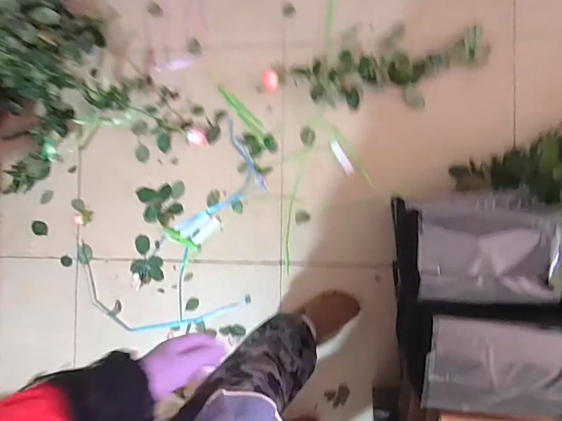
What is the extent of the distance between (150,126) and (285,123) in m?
0.371

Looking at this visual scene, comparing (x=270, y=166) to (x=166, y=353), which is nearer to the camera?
(x=166, y=353)

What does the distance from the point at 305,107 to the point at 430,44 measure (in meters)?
0.355

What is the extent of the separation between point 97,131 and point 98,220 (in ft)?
0.815

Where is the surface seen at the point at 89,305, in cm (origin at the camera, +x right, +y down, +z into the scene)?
(-53.4, 26.6, 111.6)

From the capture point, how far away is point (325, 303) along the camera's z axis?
3.157 ft

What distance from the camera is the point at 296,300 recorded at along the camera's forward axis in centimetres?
101.6

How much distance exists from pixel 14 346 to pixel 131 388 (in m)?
0.976

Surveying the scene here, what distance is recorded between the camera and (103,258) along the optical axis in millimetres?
1112

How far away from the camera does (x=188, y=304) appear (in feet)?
3.486

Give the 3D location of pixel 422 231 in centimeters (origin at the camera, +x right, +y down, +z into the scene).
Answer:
(21.6, 3.2, 57.3)

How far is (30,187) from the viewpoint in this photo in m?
1.141

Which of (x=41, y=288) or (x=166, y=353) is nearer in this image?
(x=166, y=353)

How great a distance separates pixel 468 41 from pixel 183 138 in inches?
29.84

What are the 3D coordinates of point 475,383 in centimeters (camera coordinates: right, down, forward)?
(29.2, 25.9, 56.2)

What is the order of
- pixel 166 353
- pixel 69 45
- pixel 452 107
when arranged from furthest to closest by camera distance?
1. pixel 69 45
2. pixel 452 107
3. pixel 166 353

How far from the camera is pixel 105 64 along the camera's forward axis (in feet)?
3.602

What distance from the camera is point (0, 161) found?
1.158m

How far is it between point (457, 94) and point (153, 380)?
2.853 feet

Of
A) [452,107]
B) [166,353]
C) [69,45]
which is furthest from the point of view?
[69,45]

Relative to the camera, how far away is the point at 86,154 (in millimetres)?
1126

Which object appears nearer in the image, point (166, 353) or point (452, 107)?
point (166, 353)

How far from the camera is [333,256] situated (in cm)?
100.5
